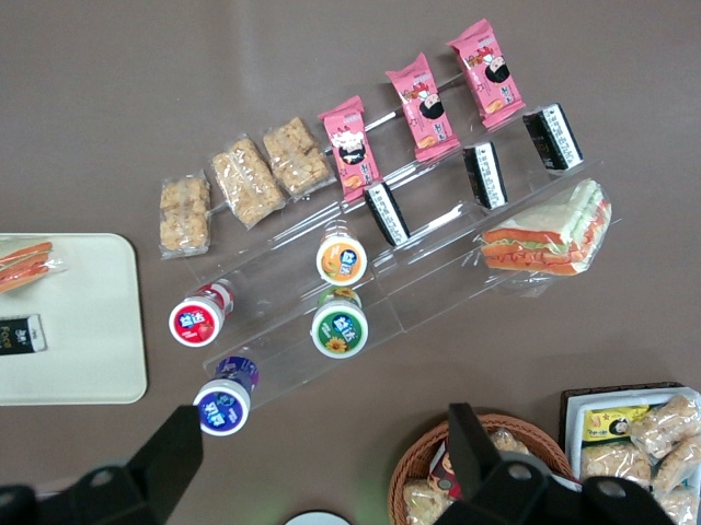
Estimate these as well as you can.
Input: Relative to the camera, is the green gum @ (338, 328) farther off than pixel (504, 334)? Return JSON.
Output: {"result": false}
